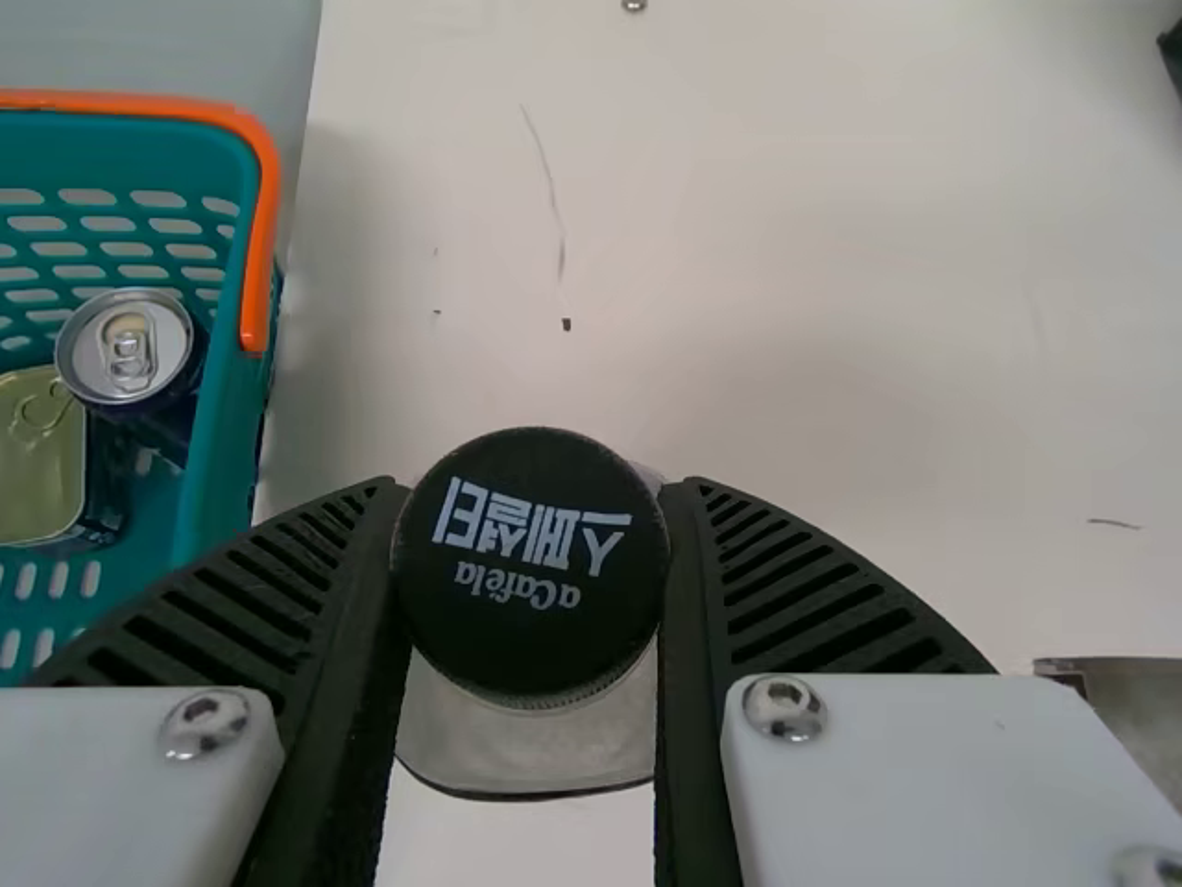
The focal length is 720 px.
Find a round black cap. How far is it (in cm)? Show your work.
Pixel: (530, 544)
Endpoints: (504, 700), (553, 429)
Span in pixels = √((553 − 504)² + (700 − 429)²) = 275 px
Actual span ≈ 3.9 cm
Distance from the camera = focal length × actual span ÷ span in pixels = 720 × 3.9 ÷ 275 = 10.2 cm
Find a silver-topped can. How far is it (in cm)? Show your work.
Pixel: (130, 355)
Endpoints: (109, 417), (183, 305)
Span in pixels = √((183 − 109)² + (417 − 305)²) = 134 px
Actual span ≈ 5.5 cm
Distance from the camera = focal length × actual span ÷ span in pixels = 720 × 5.5 ÷ 134 = 29.6 cm
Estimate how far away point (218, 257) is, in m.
0.378
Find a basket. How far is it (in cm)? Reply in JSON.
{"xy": [124, 189], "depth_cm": 33.8}
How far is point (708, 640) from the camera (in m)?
0.085
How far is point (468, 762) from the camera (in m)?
0.112
